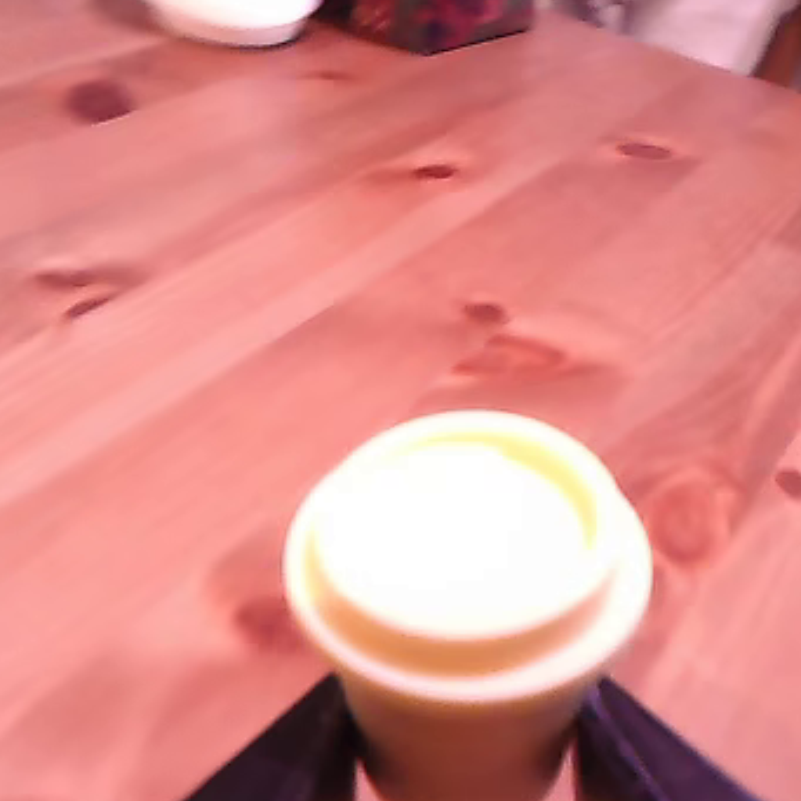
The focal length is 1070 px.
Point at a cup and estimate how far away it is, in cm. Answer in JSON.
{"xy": [468, 567], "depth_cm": 9.8}
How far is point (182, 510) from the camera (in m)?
0.244
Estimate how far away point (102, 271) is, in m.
0.319
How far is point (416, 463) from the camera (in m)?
0.109
